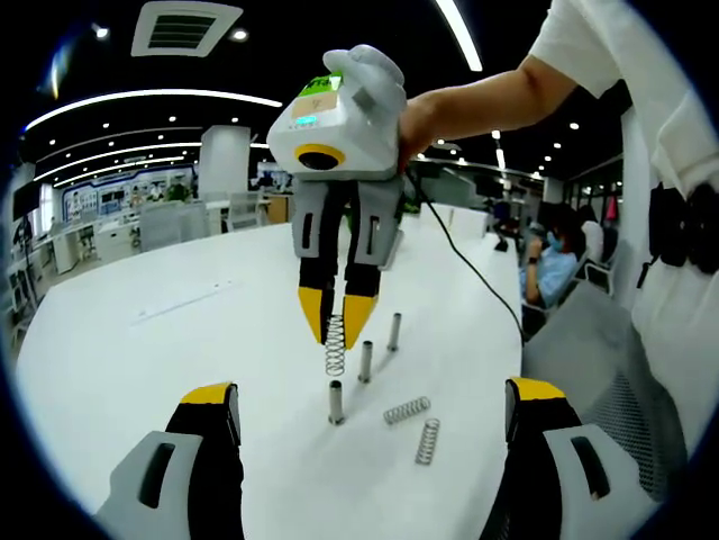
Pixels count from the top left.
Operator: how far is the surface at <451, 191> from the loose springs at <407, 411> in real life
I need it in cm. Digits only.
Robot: 593.7
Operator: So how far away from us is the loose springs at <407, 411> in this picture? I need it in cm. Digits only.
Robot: 23.1
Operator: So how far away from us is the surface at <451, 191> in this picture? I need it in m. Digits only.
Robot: 5.380
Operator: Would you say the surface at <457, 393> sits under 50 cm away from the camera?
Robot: Yes.
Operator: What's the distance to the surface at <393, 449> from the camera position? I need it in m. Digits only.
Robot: 0.187
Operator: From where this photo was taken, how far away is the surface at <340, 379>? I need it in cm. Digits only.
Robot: 27.7
